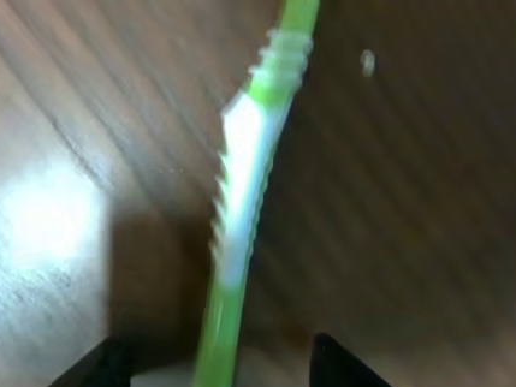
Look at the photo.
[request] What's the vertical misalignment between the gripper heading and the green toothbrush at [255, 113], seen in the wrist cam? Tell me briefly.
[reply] Looks like 5.6 cm up.
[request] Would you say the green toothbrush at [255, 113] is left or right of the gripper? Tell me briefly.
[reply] Hmm, right.
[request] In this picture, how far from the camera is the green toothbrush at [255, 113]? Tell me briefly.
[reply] Roughly 8.0 cm.
